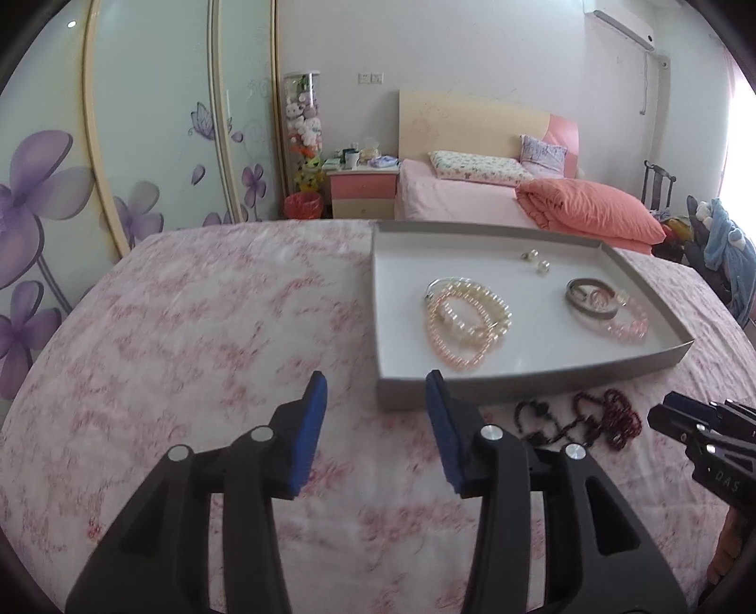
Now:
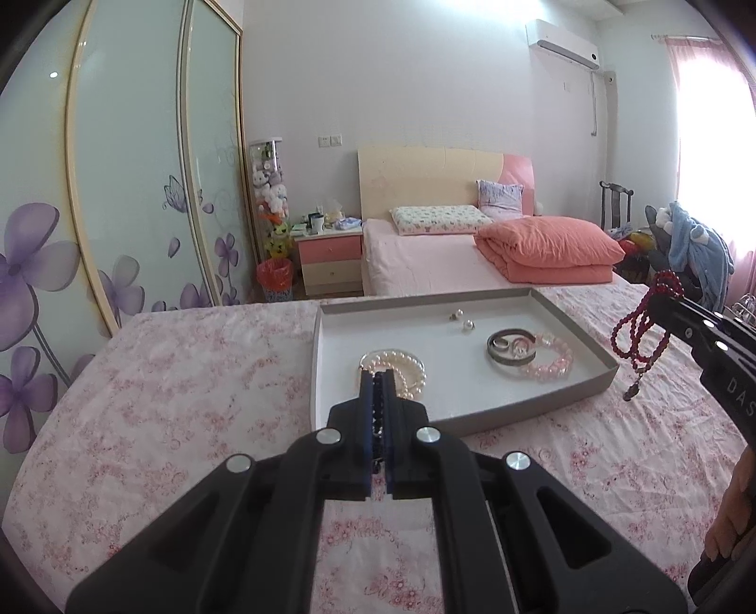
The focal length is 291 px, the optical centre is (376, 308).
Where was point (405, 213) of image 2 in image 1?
[445, 157]
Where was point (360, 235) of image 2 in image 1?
[396, 174]
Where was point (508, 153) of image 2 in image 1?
[555, 114]
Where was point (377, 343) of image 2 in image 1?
[444, 271]
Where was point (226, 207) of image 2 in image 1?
[256, 138]
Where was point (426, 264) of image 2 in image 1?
[466, 209]
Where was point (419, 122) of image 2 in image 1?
[466, 69]
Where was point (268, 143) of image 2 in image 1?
[305, 76]
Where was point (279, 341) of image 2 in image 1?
[321, 260]
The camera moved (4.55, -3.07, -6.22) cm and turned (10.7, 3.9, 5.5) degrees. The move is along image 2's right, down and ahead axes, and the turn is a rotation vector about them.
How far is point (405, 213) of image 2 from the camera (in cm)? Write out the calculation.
In image 1: (445, 157)
Lens distortion: too large to triangulate
Estimated depth ≈ 188.7 cm
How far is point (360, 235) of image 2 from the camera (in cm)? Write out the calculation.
In image 1: (396, 174)
Lens distortion: too large to triangulate
Estimated depth ≈ 190.2 cm
